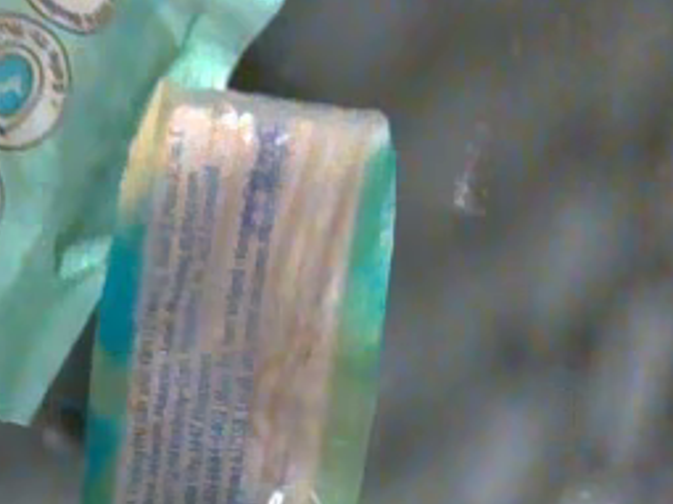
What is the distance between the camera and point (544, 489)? 15.2 centimeters
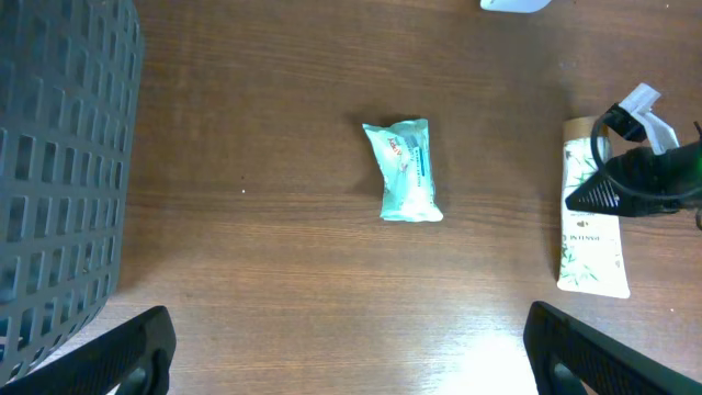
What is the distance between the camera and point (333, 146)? 43.1 centimeters
